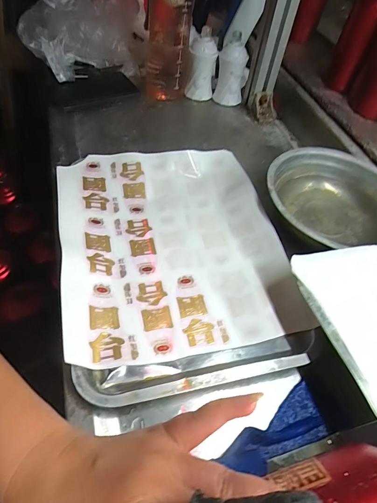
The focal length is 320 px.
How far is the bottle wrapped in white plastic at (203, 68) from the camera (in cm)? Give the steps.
Endpoints: (205, 25), (197, 101)
Physical size ≈ 15.2 cm
Size in pixels = √((205 - 197)² + (101 - 25)²) = 76 px
Depth = focal length · physical size / size in pixels = 320 · 15.2 / 76 = 64.0 cm
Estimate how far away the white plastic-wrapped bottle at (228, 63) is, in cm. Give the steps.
Endpoints: (238, 30), (226, 106)
Physical size ≈ 15.1 cm
Size in pixels = √((238 - 226)² + (106 - 30)²) = 77 px
Depth = focal length · physical size / size in pixels = 320 · 15.1 / 77 = 62.8 cm
